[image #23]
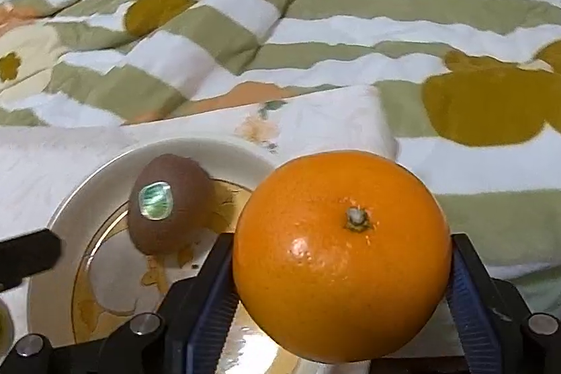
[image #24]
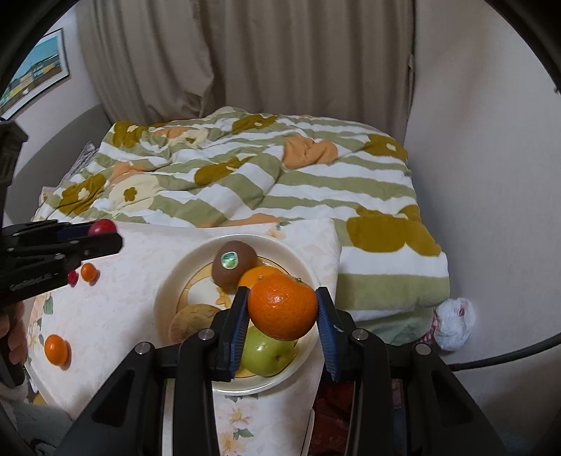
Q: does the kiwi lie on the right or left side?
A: left
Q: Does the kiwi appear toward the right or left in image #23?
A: left
